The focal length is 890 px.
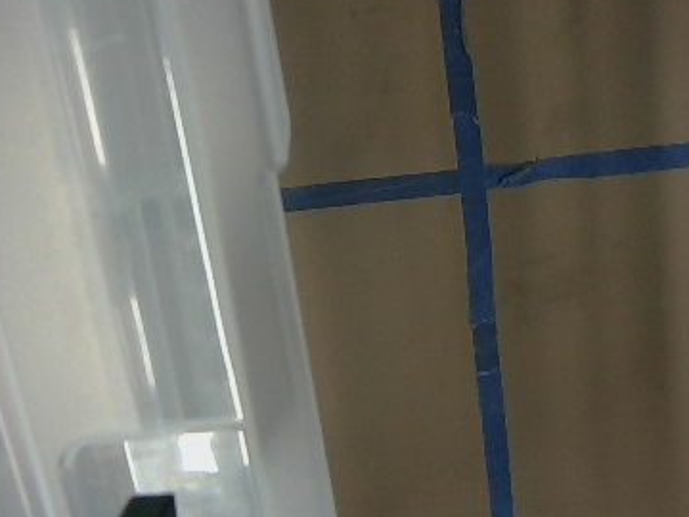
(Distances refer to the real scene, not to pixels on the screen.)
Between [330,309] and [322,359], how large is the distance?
0.076 feet

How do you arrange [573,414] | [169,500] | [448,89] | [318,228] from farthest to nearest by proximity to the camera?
[573,414] > [318,228] > [448,89] > [169,500]

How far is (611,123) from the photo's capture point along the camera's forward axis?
1.075ft

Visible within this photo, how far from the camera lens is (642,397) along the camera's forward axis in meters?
0.372

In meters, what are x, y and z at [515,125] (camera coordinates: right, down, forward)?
(0.064, -0.050, 0.330)

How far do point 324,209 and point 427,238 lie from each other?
0.138 feet

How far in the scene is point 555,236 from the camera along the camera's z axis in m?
0.347

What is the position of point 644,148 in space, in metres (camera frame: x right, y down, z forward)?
(0.113, -0.042, 0.331)

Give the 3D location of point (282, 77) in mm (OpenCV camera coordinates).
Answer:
(-23, -67, 328)

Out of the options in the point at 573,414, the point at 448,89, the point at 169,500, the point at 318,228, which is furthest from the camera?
the point at 573,414

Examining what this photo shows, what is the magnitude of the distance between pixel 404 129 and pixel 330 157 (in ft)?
0.101

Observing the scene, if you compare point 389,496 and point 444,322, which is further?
point 389,496

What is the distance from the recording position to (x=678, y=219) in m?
0.341

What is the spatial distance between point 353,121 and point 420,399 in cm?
12.3

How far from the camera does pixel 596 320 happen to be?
1.181ft

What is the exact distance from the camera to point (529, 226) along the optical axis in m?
0.346

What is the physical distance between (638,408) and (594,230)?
3.28 inches

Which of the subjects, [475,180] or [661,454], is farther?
[661,454]

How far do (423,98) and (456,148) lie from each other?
0.076ft

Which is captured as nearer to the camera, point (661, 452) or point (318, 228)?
point (318, 228)

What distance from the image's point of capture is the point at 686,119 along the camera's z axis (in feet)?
1.068

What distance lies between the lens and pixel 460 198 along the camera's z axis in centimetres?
34.3

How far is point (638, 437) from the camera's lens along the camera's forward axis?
1.246 feet
